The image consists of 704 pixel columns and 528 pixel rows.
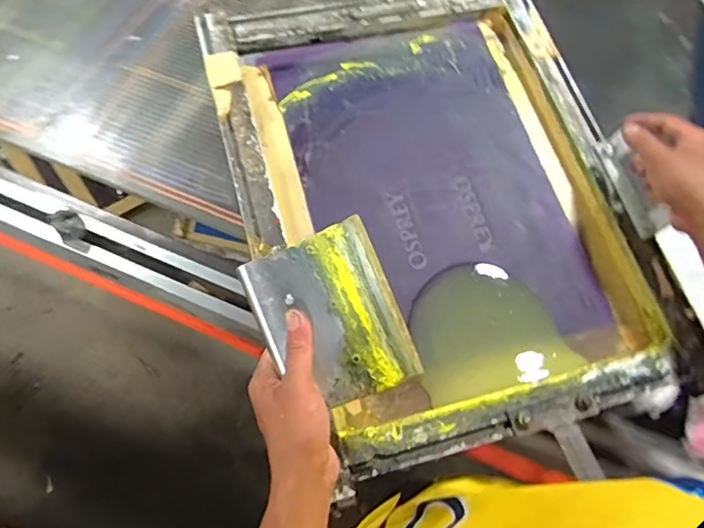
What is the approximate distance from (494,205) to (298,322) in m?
0.303

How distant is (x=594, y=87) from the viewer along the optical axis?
88.8 cm

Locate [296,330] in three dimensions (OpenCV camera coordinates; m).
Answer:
(-0.044, 0.052, 0.423)

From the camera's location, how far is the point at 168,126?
2.689 ft

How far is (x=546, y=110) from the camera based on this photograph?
65.2 cm

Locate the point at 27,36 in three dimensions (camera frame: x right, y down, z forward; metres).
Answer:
(-0.549, -0.385, 0.873)

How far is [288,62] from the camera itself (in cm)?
64.5

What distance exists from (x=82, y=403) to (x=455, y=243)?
1.224 metres

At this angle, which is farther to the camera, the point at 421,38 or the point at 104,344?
the point at 104,344

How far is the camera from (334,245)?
43.8 cm

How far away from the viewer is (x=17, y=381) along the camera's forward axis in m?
1.404

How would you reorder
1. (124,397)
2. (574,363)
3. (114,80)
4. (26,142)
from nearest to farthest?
(574,363)
(26,142)
(114,80)
(124,397)

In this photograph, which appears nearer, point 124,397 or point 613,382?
point 613,382

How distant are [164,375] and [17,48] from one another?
0.884m

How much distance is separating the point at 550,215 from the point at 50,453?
4.390ft

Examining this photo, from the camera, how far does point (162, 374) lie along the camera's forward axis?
144.6 centimetres

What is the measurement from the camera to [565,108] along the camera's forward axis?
2.097 feet

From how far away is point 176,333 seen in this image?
4.826ft

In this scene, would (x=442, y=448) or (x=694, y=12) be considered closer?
(x=442, y=448)

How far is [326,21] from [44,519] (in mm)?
1329

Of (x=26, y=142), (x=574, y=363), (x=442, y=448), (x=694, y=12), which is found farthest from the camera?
(x=694, y=12)

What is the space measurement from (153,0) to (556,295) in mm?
842

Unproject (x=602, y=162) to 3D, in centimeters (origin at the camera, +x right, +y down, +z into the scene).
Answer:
(28.0, -11.4, 62.0)
